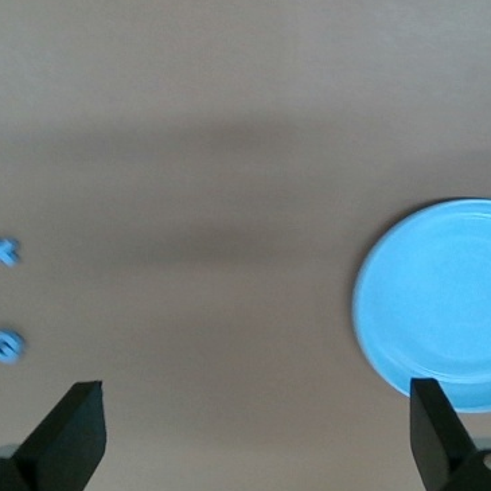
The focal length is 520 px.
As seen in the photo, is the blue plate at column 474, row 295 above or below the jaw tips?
Above.

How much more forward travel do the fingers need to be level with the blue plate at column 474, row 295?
29.3 centimetres.

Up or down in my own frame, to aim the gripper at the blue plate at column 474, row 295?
Down.

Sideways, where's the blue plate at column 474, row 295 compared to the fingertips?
Right 17.7 centimetres.

